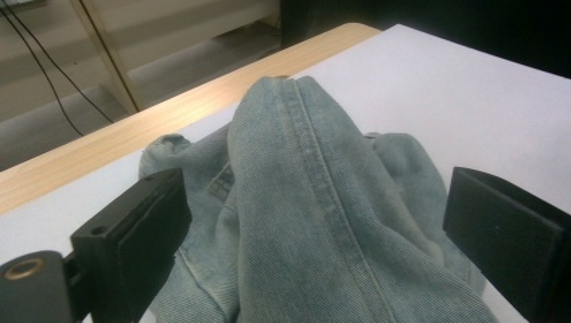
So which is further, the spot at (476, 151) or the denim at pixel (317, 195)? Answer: the spot at (476, 151)
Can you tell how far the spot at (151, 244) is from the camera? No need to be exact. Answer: ~3 inches
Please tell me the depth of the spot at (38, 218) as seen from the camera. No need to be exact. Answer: ~10 inches
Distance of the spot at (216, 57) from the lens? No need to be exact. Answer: ~66 inches
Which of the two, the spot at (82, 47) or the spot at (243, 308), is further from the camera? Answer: the spot at (82, 47)
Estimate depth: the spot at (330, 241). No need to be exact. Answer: ~5 inches
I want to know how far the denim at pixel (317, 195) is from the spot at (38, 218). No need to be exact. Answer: ~11 inches
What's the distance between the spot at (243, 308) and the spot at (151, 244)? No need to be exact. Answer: ~3 inches
